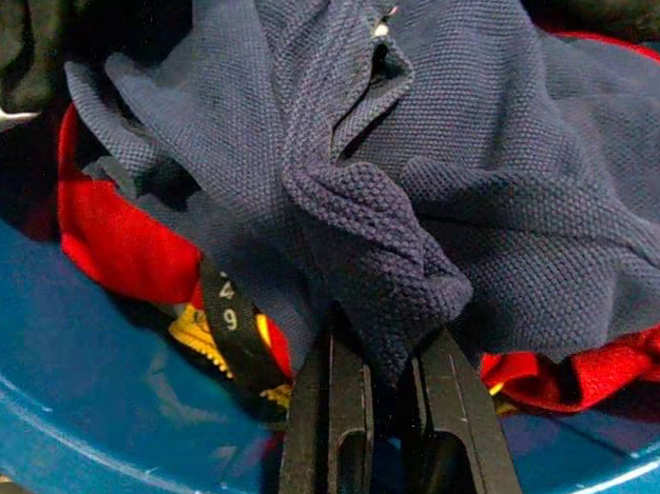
1. The navy blue garment at pixel x=465, y=195 and the spot at x=240, y=101: distance?
[A] 4 inches
[B] 3 inches
[C] 2 inches
[C] 2 inches
2. Find out if the navy blue garment at pixel x=465, y=195 is farther than 6 inches from the camera
[A] Yes
[B] No
[B] No
3. From the camera, how far is the spot at x=272, y=241?
[A] 6 inches
[B] 3 inches
[B] 3 inches
4. Work out how far the spot at x=269, y=58 is from the camera's viewpoint.
[A] 2 inches
[B] 3 inches
[C] 11 inches
[D] 6 inches
[B] 3 inches
5. distance from camera to the spot at x=43, y=80?
[A] 2 inches
[B] 4 inches
[C] 9 inches
[B] 4 inches
